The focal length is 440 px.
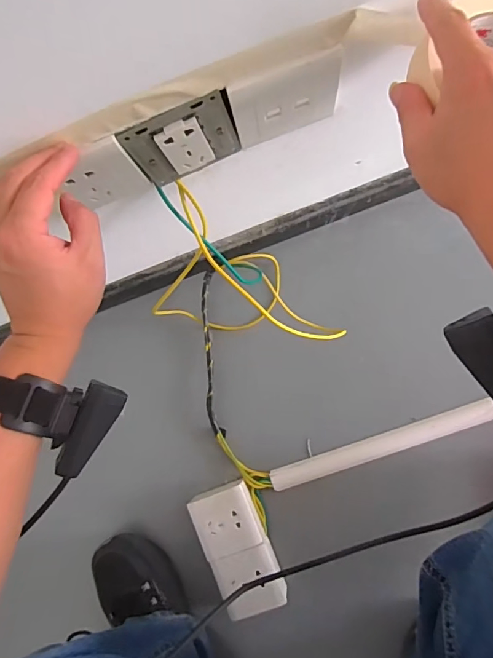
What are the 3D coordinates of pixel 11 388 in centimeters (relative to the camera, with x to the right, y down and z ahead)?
(-15.0, 3.8, 27.9)

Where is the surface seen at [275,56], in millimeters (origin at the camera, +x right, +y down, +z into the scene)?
(20, -186, 299)

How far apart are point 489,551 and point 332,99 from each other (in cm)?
37.2

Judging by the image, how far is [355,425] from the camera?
66.7 cm

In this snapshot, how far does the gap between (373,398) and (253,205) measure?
13.33 inches

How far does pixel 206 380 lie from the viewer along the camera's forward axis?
67.9 centimetres

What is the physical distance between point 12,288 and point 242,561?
515 millimetres

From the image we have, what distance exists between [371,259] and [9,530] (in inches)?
22.34

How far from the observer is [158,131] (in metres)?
0.330

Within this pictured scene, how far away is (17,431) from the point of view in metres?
0.277

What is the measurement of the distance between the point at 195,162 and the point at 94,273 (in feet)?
0.463

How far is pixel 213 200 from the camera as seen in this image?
2.010 feet

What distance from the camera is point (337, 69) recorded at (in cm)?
32.6

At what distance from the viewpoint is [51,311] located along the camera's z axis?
290 millimetres

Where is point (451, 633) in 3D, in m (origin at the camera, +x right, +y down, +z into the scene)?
(0.156, 0.231, 0.333)

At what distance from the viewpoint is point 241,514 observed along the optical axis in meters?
0.635

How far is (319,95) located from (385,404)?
460mm

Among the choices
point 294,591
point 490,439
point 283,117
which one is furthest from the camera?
point 294,591

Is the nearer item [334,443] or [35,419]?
[35,419]

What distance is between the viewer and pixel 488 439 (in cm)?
62.3

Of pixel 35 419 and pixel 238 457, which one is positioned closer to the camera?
pixel 35 419

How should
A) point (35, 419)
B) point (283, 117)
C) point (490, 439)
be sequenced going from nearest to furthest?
point (35, 419) → point (283, 117) → point (490, 439)

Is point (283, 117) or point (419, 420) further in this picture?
point (419, 420)
